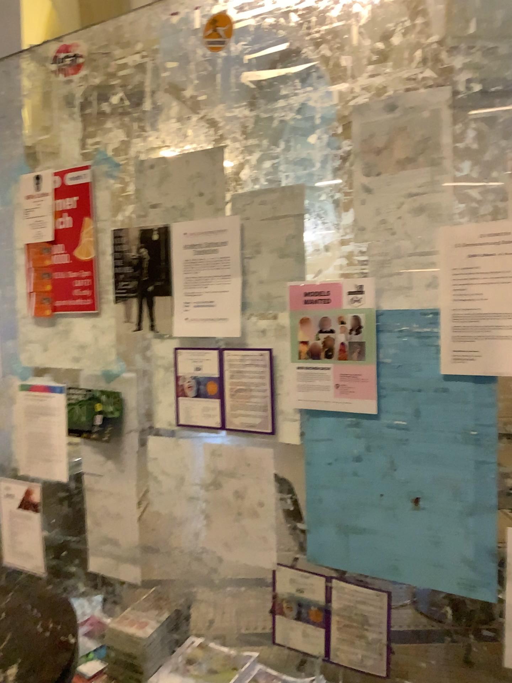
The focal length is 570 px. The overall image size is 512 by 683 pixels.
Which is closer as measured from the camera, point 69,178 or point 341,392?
point 341,392

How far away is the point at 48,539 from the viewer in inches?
70.1

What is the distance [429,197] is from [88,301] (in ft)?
3.28

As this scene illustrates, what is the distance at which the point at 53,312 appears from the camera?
5.69 feet

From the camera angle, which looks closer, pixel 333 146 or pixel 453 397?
pixel 453 397

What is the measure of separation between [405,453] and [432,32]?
0.88 meters

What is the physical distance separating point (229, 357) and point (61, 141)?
0.85 m

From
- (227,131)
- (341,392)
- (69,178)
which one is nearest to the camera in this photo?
(341,392)

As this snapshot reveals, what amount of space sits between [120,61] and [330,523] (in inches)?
52.3

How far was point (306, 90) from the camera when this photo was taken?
130 centimetres

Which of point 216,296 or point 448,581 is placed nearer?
point 448,581

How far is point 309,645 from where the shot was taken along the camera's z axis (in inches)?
54.7

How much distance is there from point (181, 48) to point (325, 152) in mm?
501

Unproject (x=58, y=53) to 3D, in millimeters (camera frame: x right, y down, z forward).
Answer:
(-572, -818, 1657)

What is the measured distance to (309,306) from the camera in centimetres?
130

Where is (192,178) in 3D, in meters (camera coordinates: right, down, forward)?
(-0.16, -0.40, 1.48)

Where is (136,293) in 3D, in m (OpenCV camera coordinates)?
(-0.33, -0.11, 1.56)

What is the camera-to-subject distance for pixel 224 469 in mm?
1478

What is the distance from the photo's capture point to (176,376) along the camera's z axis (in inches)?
59.4

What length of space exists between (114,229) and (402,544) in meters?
1.11

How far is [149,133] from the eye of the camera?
153 cm

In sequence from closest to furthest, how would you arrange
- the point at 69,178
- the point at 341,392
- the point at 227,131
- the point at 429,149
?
the point at 429,149 < the point at 341,392 < the point at 227,131 < the point at 69,178

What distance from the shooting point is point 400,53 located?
1.19m
